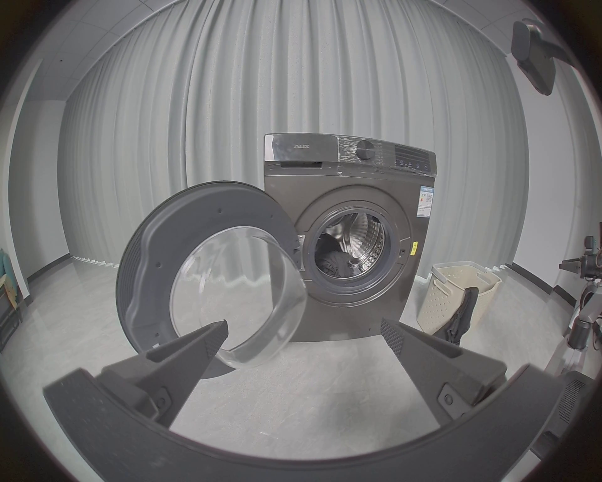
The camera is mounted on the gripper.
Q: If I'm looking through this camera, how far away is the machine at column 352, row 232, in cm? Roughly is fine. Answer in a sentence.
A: The machine at column 352, row 232 appears at a camera distance of 82 cm.
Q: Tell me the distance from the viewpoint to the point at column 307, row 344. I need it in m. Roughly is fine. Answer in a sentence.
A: Seen from the camera, the point at column 307, row 344 lies at a depth of 0.69 m.
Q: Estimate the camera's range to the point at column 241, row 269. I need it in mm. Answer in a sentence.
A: From where the picture was taken, the point at column 241, row 269 is about 328 mm away.
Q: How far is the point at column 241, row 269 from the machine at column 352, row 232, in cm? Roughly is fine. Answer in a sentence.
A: The point at column 241, row 269 and the machine at column 352, row 232 sit about 63 cm from each other.
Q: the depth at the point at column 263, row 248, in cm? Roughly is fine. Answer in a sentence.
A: The distance between the lens and the point at column 263, row 248 is 36 cm.
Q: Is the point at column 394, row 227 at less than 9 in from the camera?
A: No.
